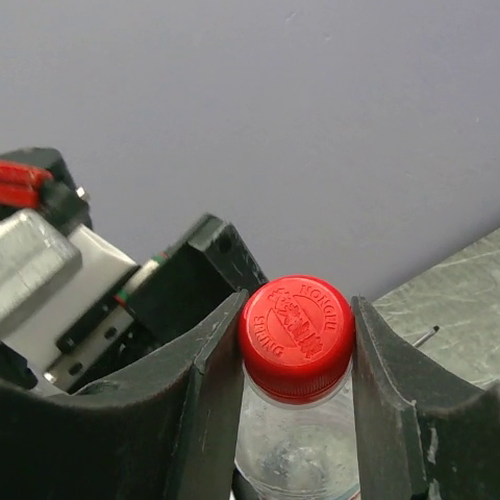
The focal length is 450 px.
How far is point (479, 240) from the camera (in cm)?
79.0
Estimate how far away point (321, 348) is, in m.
0.114
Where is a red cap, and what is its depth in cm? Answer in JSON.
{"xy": [298, 322], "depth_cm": 11.8}
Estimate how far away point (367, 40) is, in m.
0.574
